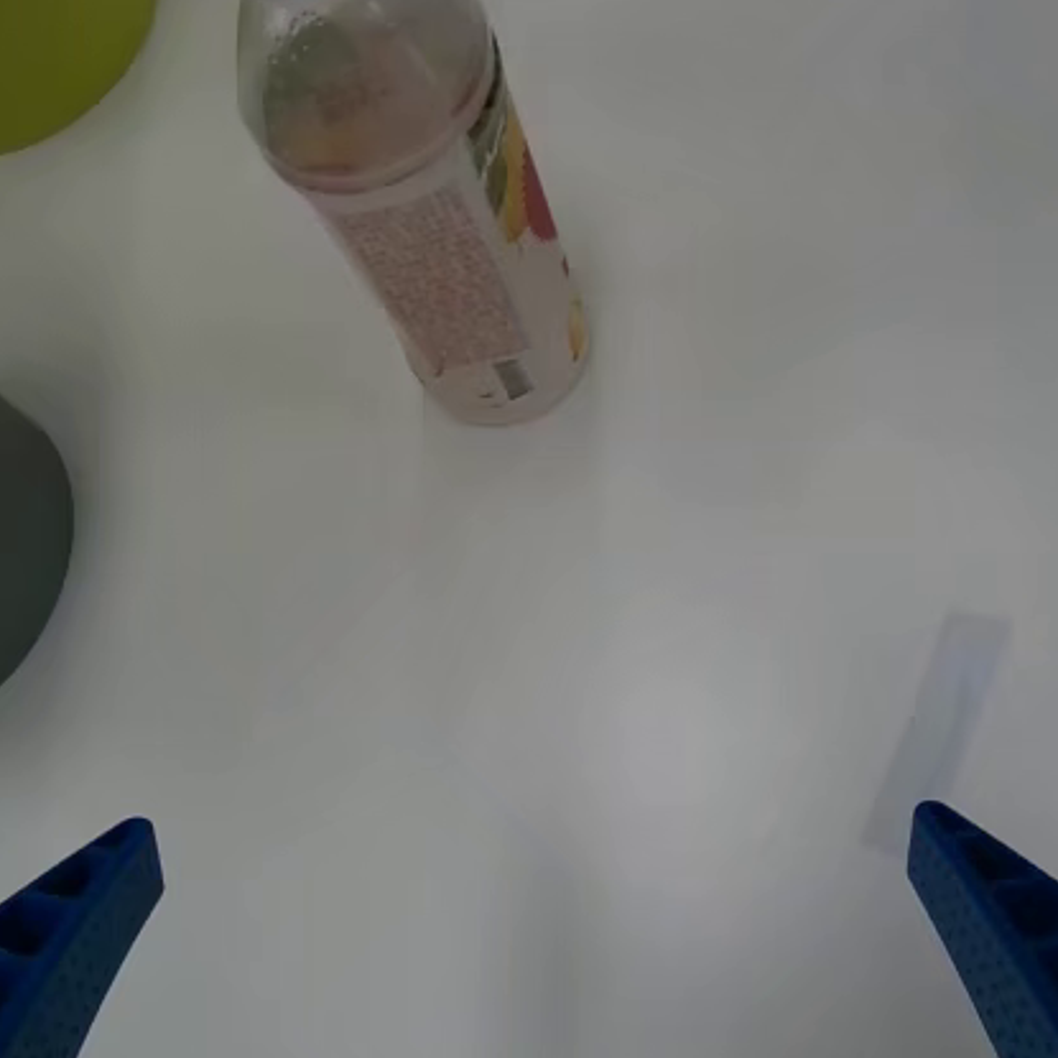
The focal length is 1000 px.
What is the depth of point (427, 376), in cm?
34.6
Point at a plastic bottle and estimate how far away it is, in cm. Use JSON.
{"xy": [411, 174], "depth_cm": 24.7}
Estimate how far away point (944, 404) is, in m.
0.340
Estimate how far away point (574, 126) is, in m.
0.402
